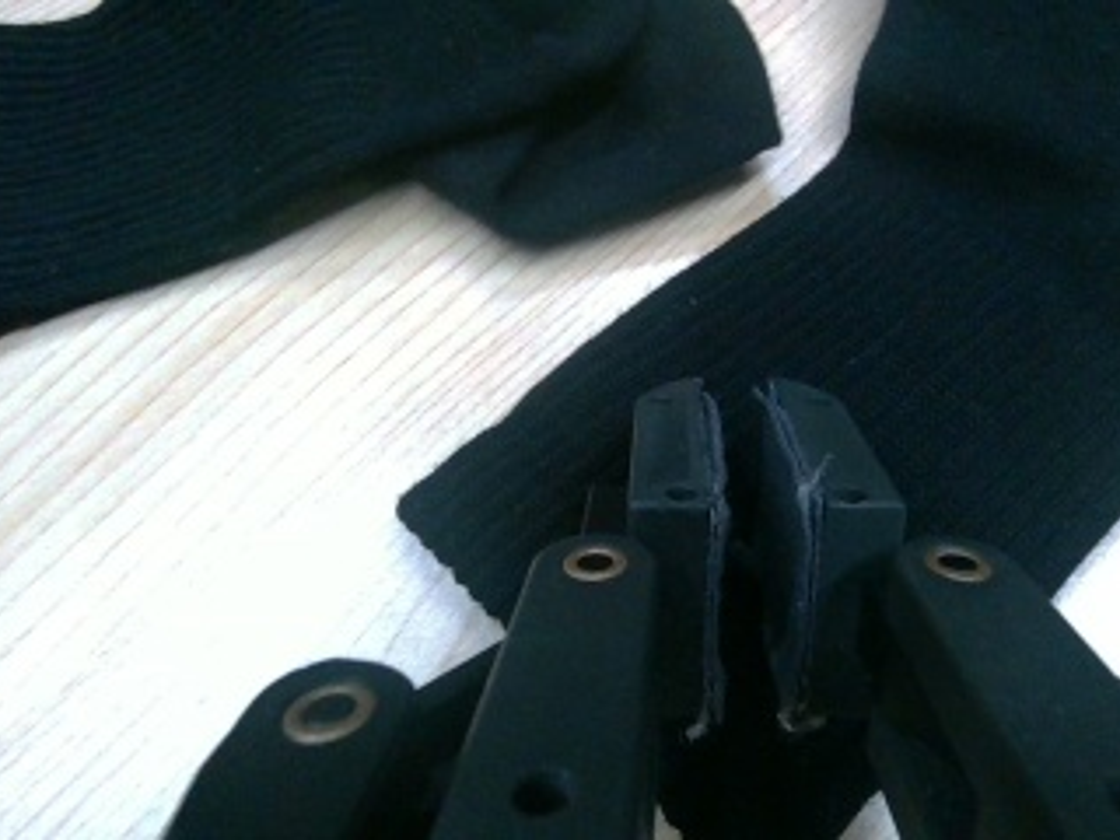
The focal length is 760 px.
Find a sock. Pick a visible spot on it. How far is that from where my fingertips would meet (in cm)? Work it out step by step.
Where the fingertips would meet: at (726, 471), depth ~ 11.4 cm
Sock: at (1062, 278), depth ~ 11.2 cm
Ahead = object depth - fingertip depth = 11.2 - 11.4 = -0.2 cm
Right of the fingertips ~ 5.0 cm
Down from the fingertips ~ -2.9 cm
Straight-line distance = sqrt(ahead**2 + right**2 + down**2) = sqrt((-0.2)**2 + 5.0**2 + (-2.9)**2) = 5.8 cm
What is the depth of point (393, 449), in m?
0.121
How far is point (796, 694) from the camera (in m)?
0.080
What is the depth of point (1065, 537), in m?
0.095
